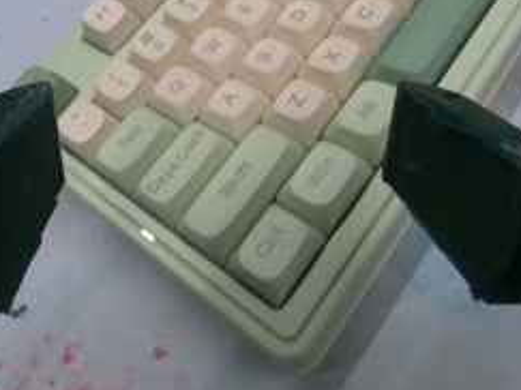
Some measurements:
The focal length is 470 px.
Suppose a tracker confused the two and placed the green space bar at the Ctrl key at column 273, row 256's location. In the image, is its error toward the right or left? left
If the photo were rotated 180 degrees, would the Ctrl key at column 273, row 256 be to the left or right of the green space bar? right
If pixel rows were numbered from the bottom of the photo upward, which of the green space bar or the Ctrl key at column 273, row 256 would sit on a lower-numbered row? the Ctrl key
